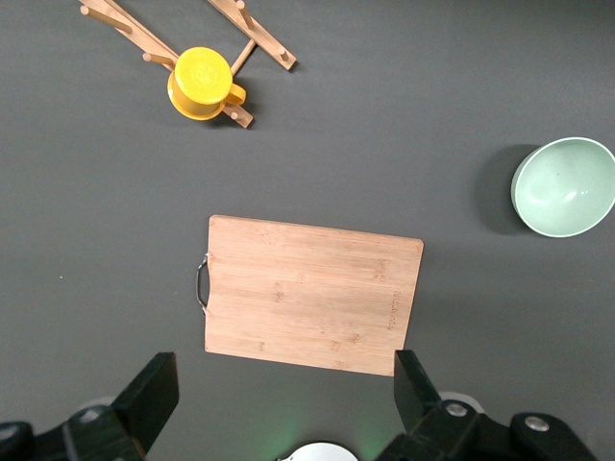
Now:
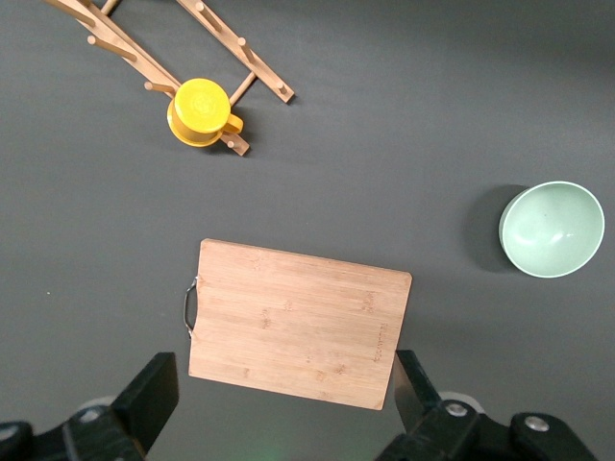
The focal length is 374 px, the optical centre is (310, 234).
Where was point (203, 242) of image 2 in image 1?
[211, 218]
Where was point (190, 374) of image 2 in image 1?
[207, 349]
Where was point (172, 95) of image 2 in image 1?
[171, 67]
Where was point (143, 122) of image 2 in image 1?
[143, 98]
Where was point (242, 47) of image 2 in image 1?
[241, 11]
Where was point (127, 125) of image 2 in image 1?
[127, 102]
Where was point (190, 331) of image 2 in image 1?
[204, 308]
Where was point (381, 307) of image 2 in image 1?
[393, 275]
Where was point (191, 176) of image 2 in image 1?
[195, 151]
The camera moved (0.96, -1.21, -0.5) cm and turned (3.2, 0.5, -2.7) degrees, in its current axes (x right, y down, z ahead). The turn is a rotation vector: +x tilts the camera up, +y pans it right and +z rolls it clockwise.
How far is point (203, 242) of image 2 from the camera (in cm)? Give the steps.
Match in image 1: (211, 218)
Lens distortion: small
With the camera's turn undone = (211, 218) rotated by (-3.2, -0.5, 2.7) degrees = (208, 234)
Disparity in y = 234 - 242 = -8 px, too small to triangulate
Depth by eye: about 58.5 cm
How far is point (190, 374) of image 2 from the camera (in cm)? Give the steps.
Match in image 1: (207, 349)
Lens distortion: small
With the camera's turn undone = (207, 349) rotated by (-3.2, -0.5, 2.7) degrees = (196, 367)
Disparity in y = 367 - 374 = -7 px, too small to triangulate
Depth by eye: about 62.9 cm
